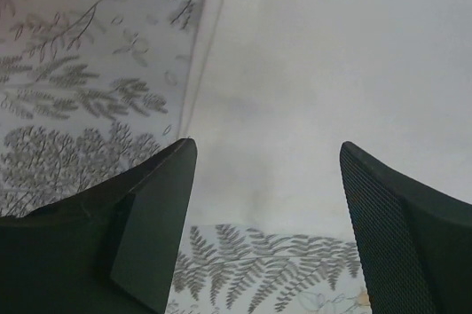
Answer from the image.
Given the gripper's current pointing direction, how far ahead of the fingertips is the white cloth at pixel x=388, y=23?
approx. 9.9 cm

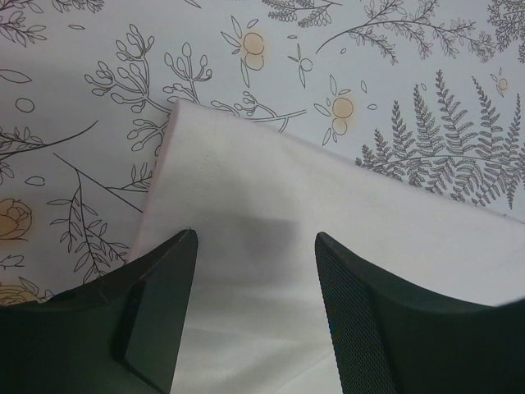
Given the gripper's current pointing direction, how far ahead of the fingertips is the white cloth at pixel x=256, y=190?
approx. 2.3 cm

